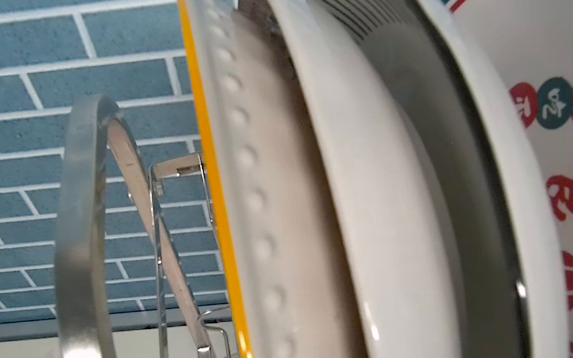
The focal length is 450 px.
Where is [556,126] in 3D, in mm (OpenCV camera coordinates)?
(107, -18, 189)

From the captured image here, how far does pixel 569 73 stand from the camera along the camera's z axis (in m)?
0.18

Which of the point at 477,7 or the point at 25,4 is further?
the point at 25,4

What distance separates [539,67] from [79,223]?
0.18 meters

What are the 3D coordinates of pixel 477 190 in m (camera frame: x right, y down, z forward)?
(0.040, 0.003, 0.097)

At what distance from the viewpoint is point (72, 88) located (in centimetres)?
38.1

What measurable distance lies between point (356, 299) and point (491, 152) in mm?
39

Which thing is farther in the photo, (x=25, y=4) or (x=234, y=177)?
(x=25, y=4)

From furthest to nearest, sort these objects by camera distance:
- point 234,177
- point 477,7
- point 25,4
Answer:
point 25,4
point 477,7
point 234,177

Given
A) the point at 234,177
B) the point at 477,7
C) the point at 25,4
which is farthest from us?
the point at 25,4

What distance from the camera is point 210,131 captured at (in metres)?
0.09

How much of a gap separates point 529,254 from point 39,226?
50.9cm

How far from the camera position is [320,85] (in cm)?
9.2

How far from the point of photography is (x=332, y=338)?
83mm

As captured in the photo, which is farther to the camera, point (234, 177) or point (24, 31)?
point (24, 31)

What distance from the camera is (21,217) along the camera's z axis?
1.539ft

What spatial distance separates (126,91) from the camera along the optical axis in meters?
0.39

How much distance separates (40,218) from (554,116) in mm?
479

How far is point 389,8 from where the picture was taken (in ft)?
0.40

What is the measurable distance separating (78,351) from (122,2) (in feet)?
0.92

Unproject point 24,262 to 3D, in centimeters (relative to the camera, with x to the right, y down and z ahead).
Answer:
(-32.2, 9.7, 51.8)

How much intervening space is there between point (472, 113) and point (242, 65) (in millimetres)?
49

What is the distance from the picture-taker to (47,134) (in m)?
0.41
